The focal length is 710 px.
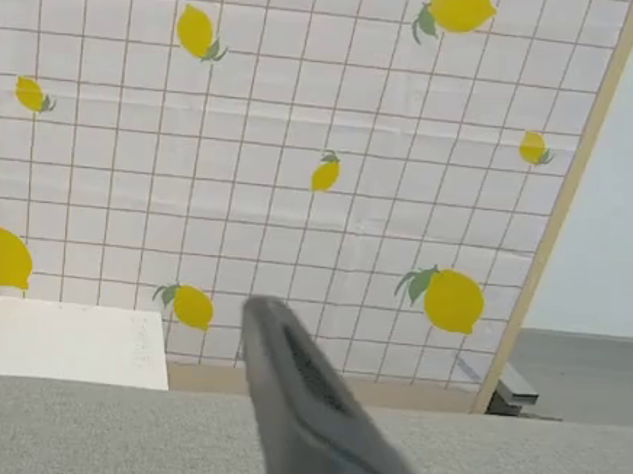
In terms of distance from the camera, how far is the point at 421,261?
94.6 cm

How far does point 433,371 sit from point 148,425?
2.253 ft

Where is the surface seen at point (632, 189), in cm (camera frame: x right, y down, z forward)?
(42.0, -6.5, 118.5)

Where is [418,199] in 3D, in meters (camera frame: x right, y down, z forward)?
(0.110, -0.044, 0.912)

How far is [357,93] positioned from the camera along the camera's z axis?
0.843 m

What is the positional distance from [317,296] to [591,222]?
46.1 centimetres

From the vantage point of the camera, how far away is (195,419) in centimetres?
38.9

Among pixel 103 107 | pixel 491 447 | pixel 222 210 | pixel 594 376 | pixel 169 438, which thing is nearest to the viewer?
pixel 169 438

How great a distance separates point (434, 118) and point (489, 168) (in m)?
0.092

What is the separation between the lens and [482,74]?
0.869 meters

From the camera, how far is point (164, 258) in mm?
863

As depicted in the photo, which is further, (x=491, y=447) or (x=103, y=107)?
(x=103, y=107)

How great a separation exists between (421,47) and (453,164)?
0.466ft

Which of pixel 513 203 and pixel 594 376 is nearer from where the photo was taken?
pixel 513 203

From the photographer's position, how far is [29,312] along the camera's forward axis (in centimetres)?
81.7

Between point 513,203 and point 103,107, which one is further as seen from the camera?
point 513,203

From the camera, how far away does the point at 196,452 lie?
14.32 inches

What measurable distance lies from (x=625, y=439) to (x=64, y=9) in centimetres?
60.9

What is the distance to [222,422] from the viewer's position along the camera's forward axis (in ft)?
1.292

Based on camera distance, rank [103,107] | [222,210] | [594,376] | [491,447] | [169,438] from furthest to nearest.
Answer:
[594,376], [222,210], [103,107], [491,447], [169,438]

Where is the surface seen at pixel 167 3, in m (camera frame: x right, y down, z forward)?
(-0.151, -0.246, 0.749)

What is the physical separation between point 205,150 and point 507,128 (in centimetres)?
33.2

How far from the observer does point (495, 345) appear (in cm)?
102.1
